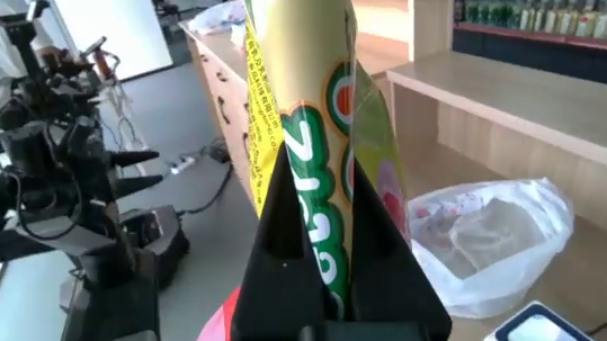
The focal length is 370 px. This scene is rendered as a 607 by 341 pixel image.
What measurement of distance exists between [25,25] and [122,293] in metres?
0.96

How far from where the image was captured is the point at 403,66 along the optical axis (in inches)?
37.72

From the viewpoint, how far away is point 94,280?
608mm

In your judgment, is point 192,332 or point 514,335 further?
point 192,332

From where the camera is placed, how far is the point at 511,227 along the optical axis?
0.72 meters

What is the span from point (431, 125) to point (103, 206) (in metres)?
0.85

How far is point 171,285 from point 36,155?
1.40 m

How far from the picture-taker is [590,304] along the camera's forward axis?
2.022ft

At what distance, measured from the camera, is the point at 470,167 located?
3.170 ft

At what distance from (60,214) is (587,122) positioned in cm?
81.9

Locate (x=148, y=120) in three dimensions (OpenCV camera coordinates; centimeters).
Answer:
(-156.4, -49.8, 358.5)

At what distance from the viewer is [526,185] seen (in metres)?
0.68

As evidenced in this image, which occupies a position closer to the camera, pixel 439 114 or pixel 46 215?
pixel 46 215

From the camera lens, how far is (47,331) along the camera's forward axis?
1553 mm

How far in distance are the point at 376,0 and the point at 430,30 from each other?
1.211ft

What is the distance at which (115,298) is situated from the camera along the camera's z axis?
1.930 ft

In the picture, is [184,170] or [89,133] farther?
[184,170]

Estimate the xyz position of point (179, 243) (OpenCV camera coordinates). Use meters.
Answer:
(-0.650, 0.382, 1.887)

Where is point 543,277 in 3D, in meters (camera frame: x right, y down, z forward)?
(0.418, 0.187, 0.670)

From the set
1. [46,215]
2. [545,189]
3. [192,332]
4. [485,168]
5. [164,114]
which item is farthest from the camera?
[164,114]

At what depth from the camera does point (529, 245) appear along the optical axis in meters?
0.69

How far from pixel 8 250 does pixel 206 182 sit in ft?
6.27

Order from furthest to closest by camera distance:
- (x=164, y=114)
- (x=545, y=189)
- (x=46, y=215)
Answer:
(x=164, y=114), (x=545, y=189), (x=46, y=215)
